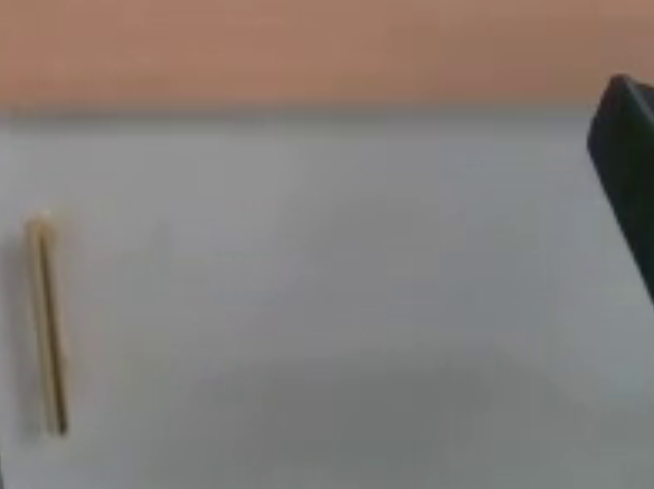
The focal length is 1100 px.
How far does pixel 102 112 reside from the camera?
16.75 inches

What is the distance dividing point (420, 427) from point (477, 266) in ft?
0.433

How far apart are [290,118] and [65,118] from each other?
0.090 m

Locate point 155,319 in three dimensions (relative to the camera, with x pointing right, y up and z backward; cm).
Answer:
(-8.5, -3.6, -52.8)

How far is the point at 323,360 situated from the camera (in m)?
0.567

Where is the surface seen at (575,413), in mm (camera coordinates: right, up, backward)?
(127, -89, -630)

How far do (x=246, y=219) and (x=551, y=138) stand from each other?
0.429 ft

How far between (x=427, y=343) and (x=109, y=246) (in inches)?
6.83

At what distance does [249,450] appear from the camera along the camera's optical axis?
0.624 m

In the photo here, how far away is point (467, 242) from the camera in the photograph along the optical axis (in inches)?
20.33

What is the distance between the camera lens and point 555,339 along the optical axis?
579 millimetres

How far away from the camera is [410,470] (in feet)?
2.155

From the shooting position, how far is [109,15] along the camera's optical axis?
0.435 meters

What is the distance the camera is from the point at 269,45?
0.430 metres

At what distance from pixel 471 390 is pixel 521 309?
67 mm

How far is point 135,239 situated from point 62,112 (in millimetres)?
82

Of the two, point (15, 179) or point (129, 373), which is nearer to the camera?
point (15, 179)

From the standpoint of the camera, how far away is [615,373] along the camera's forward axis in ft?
1.995

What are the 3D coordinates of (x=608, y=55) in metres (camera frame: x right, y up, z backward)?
(0.106, 0.075, -0.451)
